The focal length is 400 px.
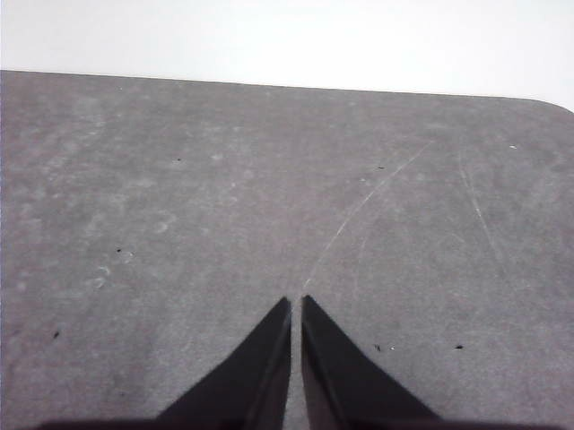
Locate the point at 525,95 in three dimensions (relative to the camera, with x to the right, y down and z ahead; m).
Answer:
(0.400, -0.206, 0.705)

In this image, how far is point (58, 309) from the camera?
0.261 m

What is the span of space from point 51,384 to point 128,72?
0.558m

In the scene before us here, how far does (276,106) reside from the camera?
0.603 metres

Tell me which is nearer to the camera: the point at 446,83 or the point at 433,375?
the point at 433,375

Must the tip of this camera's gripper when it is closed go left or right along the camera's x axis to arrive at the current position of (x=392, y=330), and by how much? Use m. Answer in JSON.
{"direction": "right", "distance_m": 0.064}

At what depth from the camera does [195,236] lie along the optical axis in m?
0.333

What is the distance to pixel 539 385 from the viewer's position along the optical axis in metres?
0.242

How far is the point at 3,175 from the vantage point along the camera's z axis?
38.6cm

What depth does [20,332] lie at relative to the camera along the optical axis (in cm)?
24.4

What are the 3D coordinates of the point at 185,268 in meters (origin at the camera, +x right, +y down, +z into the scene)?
(-0.081, 0.041, 0.301)

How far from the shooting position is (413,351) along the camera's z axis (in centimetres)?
25.6

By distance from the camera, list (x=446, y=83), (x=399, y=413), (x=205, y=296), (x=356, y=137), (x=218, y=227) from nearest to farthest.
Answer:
(x=399, y=413) → (x=205, y=296) → (x=218, y=227) → (x=356, y=137) → (x=446, y=83)

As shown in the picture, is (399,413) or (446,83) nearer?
(399,413)

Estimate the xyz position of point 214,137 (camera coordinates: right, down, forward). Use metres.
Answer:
(-0.097, -0.094, 0.494)

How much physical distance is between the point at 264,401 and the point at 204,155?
15.77 inches

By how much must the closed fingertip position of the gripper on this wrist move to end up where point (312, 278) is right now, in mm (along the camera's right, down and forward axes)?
(13, 19, 180)

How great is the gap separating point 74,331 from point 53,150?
0.263 m

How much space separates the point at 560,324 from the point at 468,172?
0.221 m

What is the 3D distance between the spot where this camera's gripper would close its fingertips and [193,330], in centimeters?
15.4

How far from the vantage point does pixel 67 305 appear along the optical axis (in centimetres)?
26.4

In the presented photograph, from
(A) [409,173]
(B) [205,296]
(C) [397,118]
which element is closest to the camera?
(B) [205,296]

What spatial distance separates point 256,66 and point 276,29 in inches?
2.57

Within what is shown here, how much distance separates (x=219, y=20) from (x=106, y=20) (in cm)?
16.9

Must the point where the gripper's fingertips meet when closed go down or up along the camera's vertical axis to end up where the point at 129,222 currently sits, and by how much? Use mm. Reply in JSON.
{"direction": "up", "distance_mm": 22}

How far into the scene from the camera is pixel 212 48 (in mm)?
641

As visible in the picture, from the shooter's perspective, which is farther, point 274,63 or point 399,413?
point 274,63
